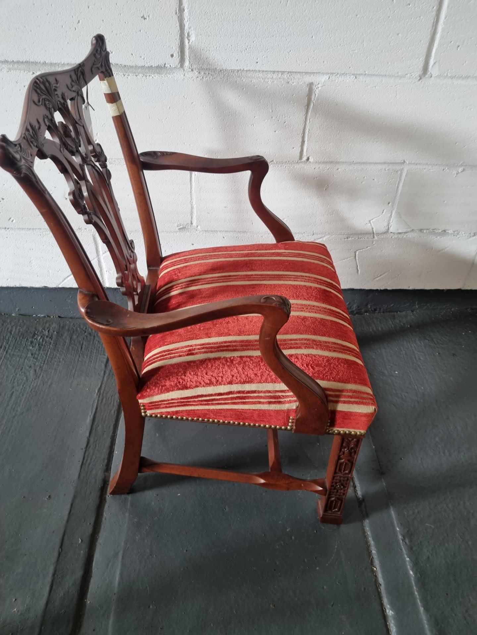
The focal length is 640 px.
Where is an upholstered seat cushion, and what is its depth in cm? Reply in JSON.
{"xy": [233, 349], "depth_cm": 137.2}
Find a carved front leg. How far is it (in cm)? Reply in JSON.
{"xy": [338, 478], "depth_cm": 150.5}
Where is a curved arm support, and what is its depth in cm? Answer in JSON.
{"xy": [217, 310], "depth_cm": 122.0}
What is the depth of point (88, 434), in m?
1.829
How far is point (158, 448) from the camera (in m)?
1.805
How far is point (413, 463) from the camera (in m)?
1.767
